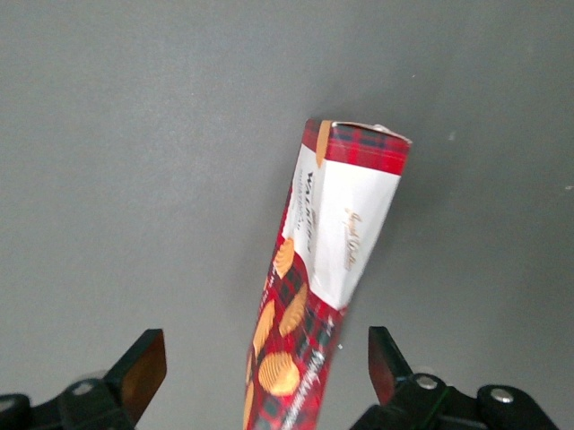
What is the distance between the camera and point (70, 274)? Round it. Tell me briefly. Roughly 11 inches.
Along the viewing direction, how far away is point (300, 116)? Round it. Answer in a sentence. Point (300, 116) sits about 11 inches away.
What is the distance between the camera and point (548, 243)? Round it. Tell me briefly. 12 inches, roughly.
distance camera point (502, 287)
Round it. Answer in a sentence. It's roughly 12 inches from the lens.
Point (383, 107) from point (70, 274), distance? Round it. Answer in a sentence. It's about 11 inches.
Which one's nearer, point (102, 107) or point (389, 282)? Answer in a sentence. I'd say point (102, 107).
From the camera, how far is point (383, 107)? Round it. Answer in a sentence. It's 11 inches away.
